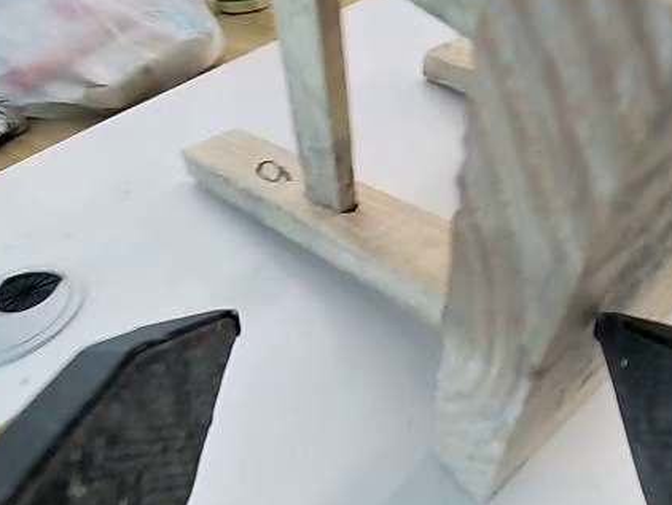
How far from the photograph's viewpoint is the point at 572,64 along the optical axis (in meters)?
0.062

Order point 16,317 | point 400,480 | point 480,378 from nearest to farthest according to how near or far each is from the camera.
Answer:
1. point 480,378
2. point 400,480
3. point 16,317

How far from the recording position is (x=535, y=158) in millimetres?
69

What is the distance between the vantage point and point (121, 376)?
6.7 centimetres

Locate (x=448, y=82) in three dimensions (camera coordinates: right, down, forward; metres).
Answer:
(0.079, -0.119, 0.335)

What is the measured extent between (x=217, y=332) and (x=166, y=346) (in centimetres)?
1.5

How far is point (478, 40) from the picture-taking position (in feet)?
0.212

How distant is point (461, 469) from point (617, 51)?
0.123m

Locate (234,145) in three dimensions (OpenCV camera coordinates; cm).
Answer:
(-5.3, -5.7, 27.3)

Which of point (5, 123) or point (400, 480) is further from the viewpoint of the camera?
point (5, 123)

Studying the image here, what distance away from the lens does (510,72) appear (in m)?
0.064

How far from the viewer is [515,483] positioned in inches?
5.55

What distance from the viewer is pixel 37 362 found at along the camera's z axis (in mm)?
212

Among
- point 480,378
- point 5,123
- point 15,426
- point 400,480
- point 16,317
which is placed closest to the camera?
point 15,426

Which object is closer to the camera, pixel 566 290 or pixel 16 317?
pixel 566 290

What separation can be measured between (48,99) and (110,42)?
0.065 metres

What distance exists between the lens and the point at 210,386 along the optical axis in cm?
8.9

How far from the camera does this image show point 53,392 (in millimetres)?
66

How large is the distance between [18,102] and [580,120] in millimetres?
451

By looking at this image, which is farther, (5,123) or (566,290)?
(5,123)

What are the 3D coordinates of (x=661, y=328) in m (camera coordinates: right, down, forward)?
(0.053, 0.012, 0.072)

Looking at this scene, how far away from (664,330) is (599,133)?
3.5cm

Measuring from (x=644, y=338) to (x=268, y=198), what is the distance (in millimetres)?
183
